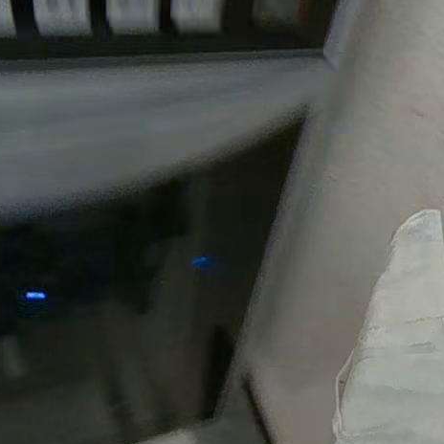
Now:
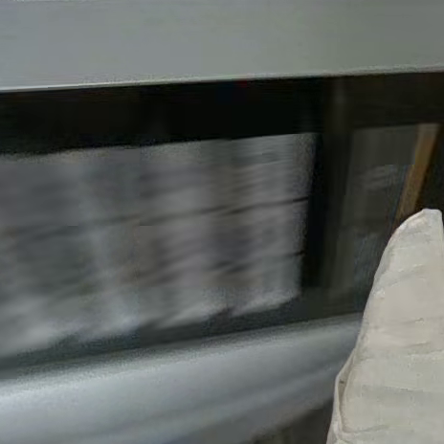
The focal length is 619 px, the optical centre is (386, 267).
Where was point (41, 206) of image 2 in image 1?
out of view
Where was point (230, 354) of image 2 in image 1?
[160, 72]
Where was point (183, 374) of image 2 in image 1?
[119, 84]
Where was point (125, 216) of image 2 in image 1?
out of view
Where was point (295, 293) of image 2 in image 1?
[219, 14]
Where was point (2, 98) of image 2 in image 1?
out of view
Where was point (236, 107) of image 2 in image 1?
out of view
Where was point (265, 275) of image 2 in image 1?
out of view
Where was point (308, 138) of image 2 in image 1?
out of view
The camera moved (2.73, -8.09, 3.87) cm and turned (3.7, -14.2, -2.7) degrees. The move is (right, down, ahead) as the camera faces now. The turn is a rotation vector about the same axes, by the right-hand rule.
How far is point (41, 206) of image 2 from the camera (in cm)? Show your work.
In image 1: out of view, so can't triangulate
Estimated depth ≈ 12.7 cm
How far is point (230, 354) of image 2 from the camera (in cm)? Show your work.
In image 1: (160, 72)
Lens distortion: small
With the camera's turn undone = (160, 72) rotated by (-3.7, 14.2, 2.7) degrees = (333, 118)
Disparity in y = 118 - 354 = -236 px
Pixels from centre = 118 - 267 = -149 px
Depth = (focal length · move down - pixels from centre · move ahead) / disparity = (619 · (-8.09) - (-149) · 3.87) / (-236) = (-5007.71 - (-576.63)) / (-236) = -4431.08 / (-236) = 18.8 cm
